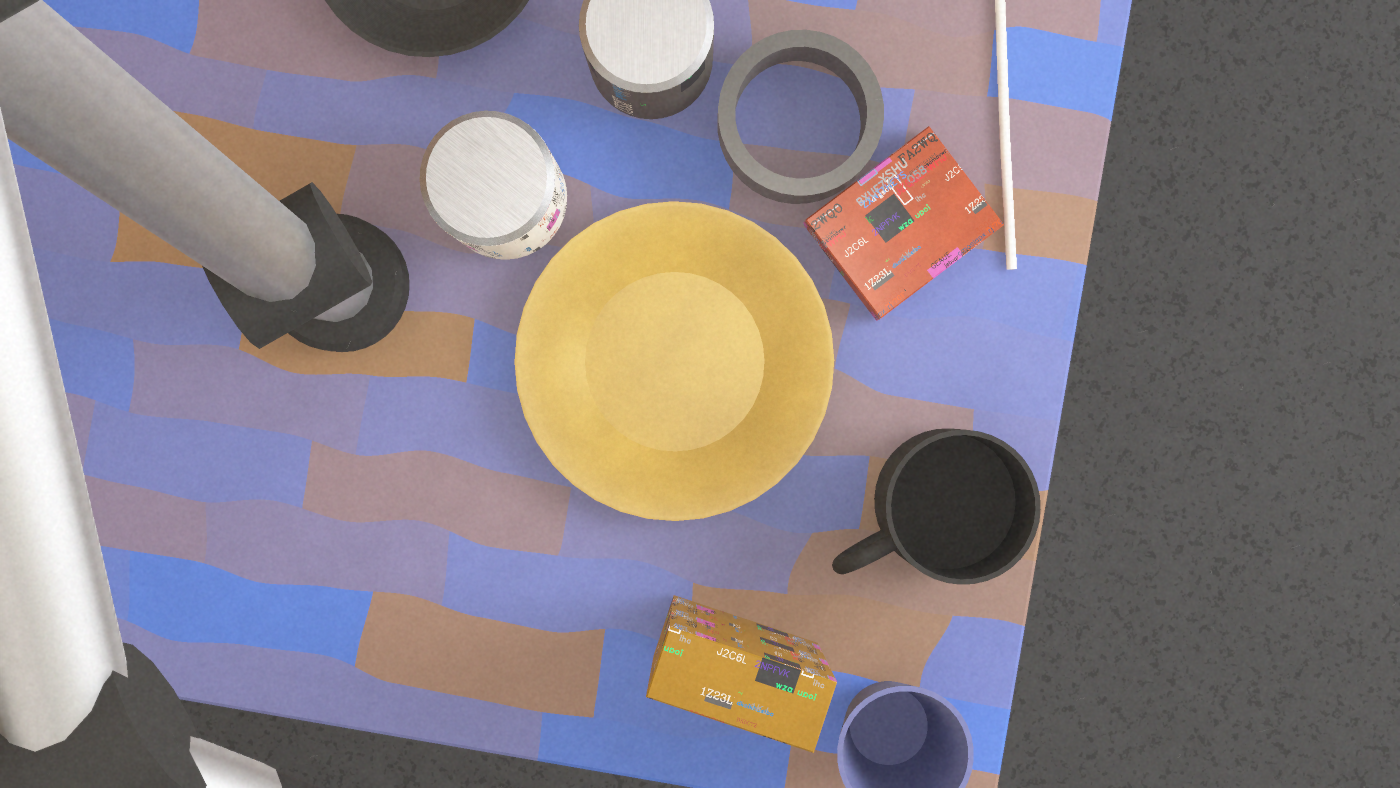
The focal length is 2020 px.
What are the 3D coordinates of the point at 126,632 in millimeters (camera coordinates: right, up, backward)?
(-343, -143, -1209)

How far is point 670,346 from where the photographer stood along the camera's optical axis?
1.206m

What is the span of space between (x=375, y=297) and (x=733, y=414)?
0.222 meters

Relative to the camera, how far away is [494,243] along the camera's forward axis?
1.104 metres

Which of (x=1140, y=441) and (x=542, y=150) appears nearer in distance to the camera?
(x=542, y=150)

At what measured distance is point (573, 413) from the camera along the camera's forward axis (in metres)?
1.200

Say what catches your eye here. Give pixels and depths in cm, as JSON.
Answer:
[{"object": "can", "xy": [648, 53], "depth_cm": 110.1}]

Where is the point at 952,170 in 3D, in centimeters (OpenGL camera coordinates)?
(14.8, 13.1, -118.3)

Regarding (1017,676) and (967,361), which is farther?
(1017,676)

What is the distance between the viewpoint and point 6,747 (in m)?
0.683

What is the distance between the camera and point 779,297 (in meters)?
1.199

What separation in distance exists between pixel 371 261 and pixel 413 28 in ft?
0.470

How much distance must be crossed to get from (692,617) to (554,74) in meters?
0.339

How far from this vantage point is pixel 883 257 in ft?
3.880

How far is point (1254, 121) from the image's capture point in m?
1.870

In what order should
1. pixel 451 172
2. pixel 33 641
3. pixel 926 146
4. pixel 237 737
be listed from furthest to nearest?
pixel 237 737 > pixel 926 146 > pixel 451 172 > pixel 33 641

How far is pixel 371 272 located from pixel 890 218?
0.304 meters

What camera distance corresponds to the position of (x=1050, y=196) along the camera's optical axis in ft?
3.972
